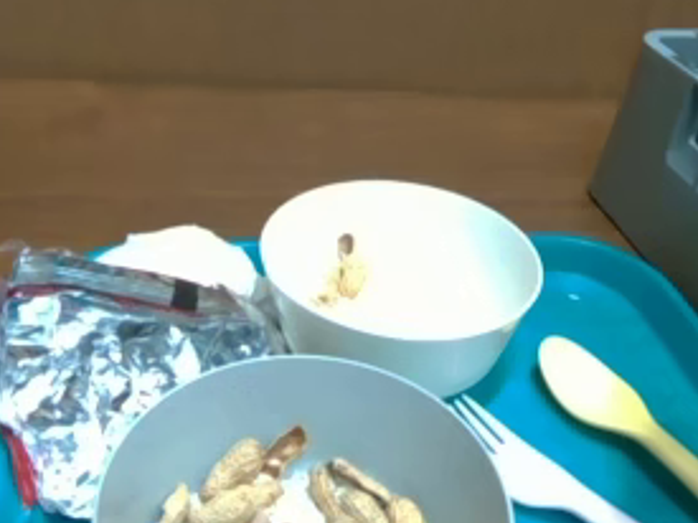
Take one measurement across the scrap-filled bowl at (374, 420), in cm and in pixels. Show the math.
Physical span ≈ 12.0 cm
Edges: (97, 507), (508, 503)
Apparent span = √((508 − 97)² + (507 − 503)²) = 411 px
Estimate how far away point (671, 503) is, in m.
0.306
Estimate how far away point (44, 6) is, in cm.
57.5
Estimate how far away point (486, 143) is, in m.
0.571
